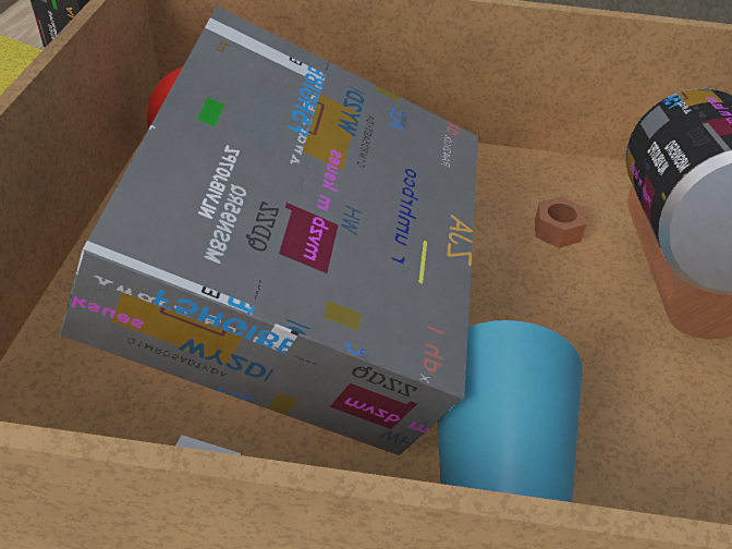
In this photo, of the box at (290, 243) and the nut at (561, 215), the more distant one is the nut.
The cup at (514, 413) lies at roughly 13.2 inches from the camera.
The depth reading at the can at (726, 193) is 12.9 inches.
